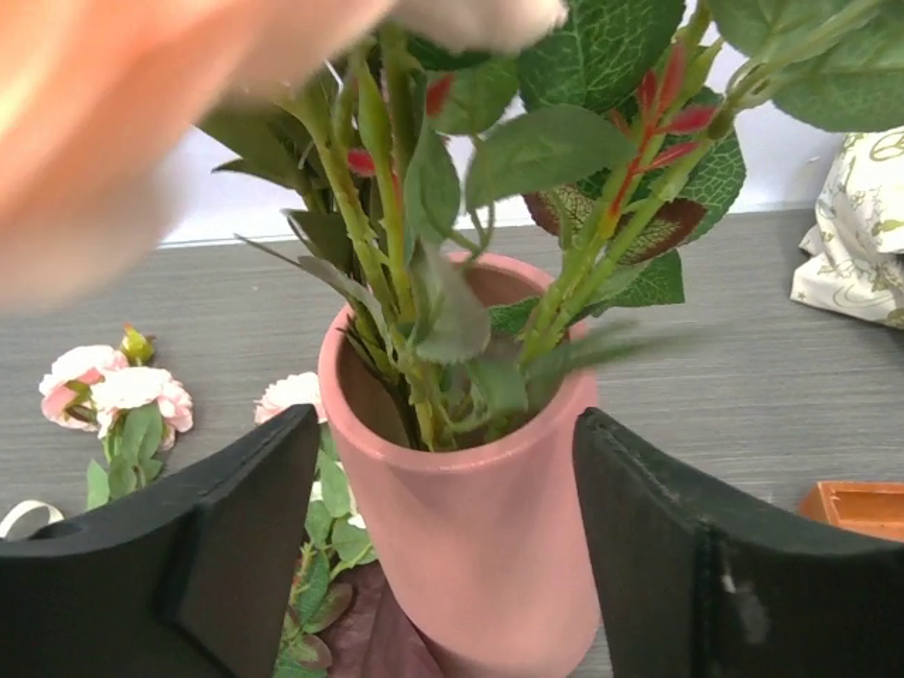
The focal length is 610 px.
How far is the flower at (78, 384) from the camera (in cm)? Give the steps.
Physical size ≈ 7.6 cm
Edge pixels: (59, 424), (97, 345)
Size in pixels = √((97 - 59)² + (424 - 345)²) = 88 px
Depth = focal length × physical size / size in pixels = 610 × 7.6 / 88 = 52.7 cm
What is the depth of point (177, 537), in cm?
7.8
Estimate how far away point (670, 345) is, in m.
0.517
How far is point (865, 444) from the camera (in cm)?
44.1
